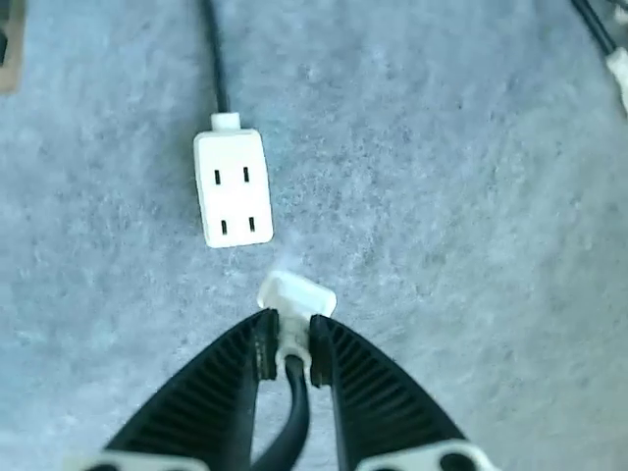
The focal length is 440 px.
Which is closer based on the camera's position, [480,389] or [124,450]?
[124,450]

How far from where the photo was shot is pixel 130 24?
17.5 centimetres

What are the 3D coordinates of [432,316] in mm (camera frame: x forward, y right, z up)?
(248, 60, -45)

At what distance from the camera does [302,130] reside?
201mm

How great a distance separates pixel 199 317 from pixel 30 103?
117 mm

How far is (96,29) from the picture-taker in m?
0.173

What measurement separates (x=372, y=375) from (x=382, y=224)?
0.130 metres

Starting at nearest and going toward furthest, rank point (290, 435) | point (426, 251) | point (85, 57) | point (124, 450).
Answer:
point (124, 450)
point (290, 435)
point (85, 57)
point (426, 251)

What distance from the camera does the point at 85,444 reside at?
235mm

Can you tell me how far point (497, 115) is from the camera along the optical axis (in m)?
0.217

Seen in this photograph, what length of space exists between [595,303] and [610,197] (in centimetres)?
6.7

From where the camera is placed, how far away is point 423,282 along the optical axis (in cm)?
23.9

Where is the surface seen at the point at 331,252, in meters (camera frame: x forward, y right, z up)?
(0.223, 0.003, -0.008)

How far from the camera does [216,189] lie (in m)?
0.184

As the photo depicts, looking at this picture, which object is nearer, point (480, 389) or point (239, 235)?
point (239, 235)

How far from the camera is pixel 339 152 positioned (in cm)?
20.8

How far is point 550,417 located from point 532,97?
0.209 m

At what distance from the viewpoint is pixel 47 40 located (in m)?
0.170

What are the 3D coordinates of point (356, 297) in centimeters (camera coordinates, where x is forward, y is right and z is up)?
(23.4, 1.7, -3.3)

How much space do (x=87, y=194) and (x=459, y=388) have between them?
0.228 metres

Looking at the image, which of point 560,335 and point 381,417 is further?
point 560,335

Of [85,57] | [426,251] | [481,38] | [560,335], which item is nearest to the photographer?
[85,57]

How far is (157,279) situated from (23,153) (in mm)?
75
